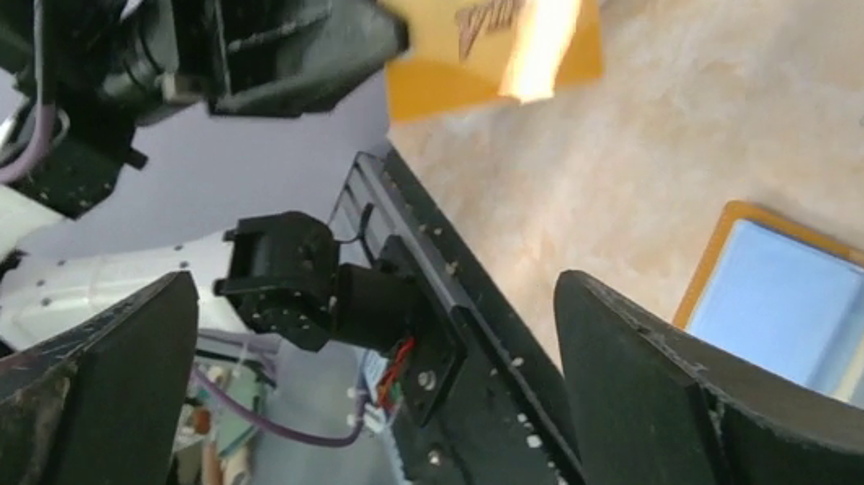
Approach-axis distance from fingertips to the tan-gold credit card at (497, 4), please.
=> 4.0 in from the fingertips.
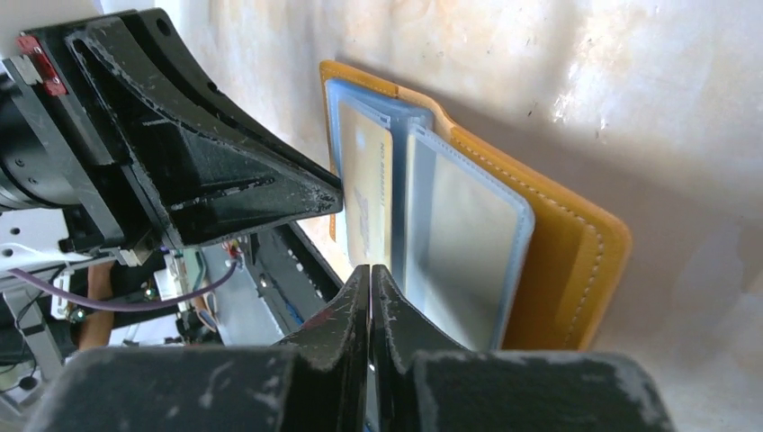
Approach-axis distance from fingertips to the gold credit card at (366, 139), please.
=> 1.5 in from the fingertips.
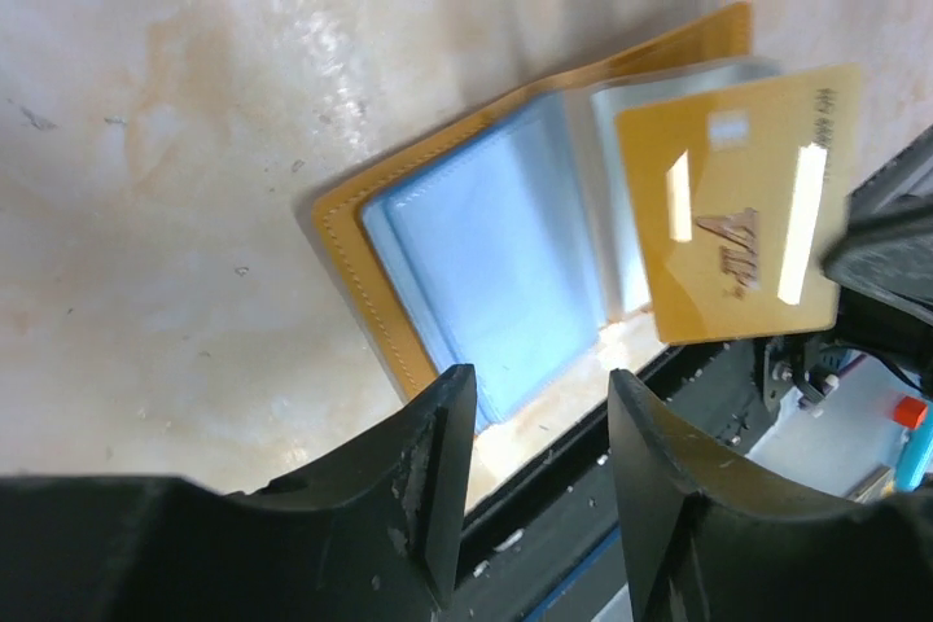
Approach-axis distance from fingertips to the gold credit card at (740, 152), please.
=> 1.4 in from the fingertips.
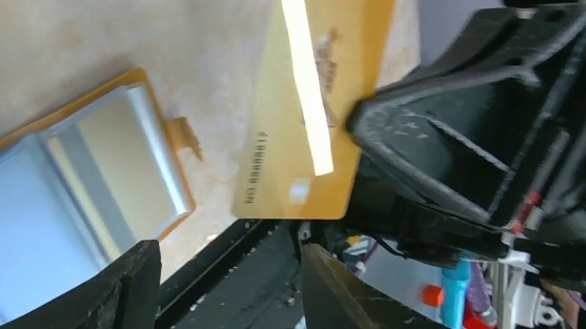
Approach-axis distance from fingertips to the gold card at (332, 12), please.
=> 2.4 in from the fingertips.
